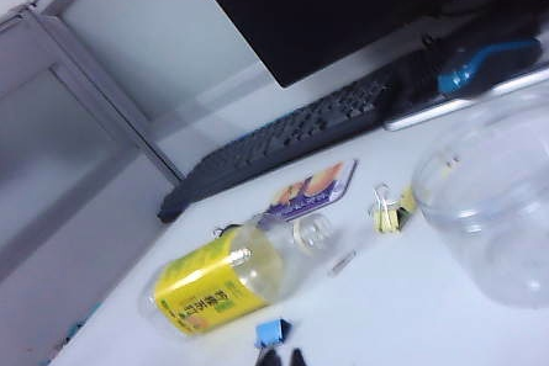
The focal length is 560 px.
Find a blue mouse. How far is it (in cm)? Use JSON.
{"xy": [486, 59], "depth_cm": 48.6}
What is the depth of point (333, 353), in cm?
34.7
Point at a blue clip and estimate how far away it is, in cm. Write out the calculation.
Location: (270, 333)
Endpoints: (255, 338), (292, 327)
Size in the image = sqrt((292 - 255)^2 + (338 - 327)^2) = 39 px
True size: about 2.7 cm
Depth = focal length * true size / size in the image = 560 * 2.7 / 39 = 38.8 cm
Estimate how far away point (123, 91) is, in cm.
100.4
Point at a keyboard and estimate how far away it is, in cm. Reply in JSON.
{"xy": [283, 141], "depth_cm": 70.8}
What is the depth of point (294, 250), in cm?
42.4
